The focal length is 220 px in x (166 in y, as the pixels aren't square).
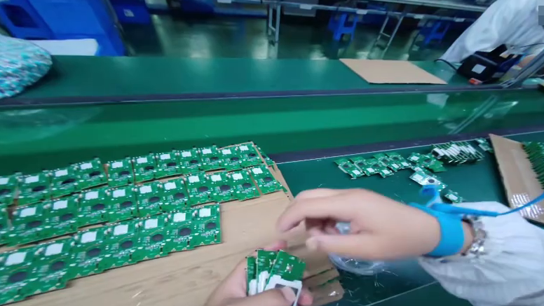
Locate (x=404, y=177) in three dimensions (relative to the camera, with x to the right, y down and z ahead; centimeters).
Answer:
(28.9, 6.8, 45.7)

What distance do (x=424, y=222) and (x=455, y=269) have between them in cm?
7.9

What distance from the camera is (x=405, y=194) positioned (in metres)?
0.418

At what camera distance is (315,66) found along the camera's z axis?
4.713 meters

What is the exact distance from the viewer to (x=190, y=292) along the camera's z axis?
0.198 metres

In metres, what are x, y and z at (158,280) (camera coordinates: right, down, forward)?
(-0.121, 0.177, 0.210)

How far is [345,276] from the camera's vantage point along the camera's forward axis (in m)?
0.274

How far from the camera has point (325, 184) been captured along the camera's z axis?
429mm

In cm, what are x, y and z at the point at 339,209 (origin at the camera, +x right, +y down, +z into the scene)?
(4.8, 5.2, 14.5)

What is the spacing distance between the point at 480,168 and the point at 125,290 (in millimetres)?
744

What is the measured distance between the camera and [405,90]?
868 mm

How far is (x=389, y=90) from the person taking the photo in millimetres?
874

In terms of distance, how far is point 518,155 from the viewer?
55.4 cm

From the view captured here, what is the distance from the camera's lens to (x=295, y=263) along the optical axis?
0.553ft
